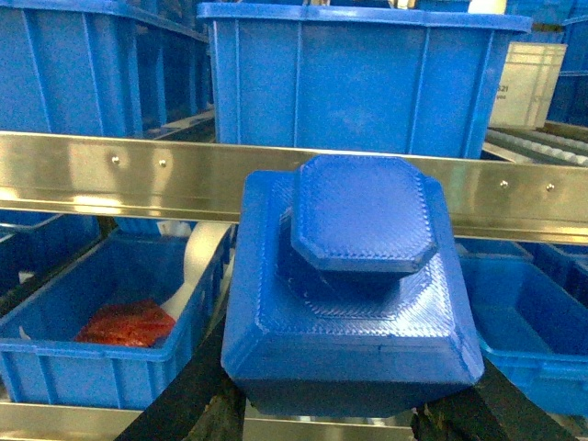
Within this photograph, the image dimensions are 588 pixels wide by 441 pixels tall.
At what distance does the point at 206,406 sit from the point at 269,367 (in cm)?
1.2

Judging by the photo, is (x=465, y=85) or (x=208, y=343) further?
(x=465, y=85)

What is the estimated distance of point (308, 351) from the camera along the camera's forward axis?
6.2 cm

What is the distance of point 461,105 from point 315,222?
425 millimetres

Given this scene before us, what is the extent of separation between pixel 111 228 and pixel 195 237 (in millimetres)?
324

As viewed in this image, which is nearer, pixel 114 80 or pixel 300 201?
pixel 300 201

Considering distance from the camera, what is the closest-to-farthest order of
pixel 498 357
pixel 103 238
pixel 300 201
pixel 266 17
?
1. pixel 300 201
2. pixel 266 17
3. pixel 498 357
4. pixel 103 238

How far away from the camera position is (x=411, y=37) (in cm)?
38.7

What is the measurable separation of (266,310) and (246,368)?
11 millimetres

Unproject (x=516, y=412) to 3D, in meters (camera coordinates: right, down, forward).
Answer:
(0.035, 0.030, 0.060)

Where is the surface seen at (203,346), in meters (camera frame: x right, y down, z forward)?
(-0.020, 0.024, 0.076)

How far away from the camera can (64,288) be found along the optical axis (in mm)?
872

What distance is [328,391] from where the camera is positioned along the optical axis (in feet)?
0.229

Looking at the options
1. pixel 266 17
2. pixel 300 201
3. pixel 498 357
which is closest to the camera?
pixel 300 201

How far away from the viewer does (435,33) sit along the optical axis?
1.263ft

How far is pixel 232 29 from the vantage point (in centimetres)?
38.6

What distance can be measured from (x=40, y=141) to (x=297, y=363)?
1.465ft

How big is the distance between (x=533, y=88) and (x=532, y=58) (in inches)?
3.17

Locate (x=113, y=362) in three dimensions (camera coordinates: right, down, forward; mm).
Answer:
(-338, 238, 661)

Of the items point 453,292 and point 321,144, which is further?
point 321,144

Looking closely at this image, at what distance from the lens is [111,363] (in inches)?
26.00

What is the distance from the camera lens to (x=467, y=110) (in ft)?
1.388

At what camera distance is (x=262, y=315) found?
0.061 metres
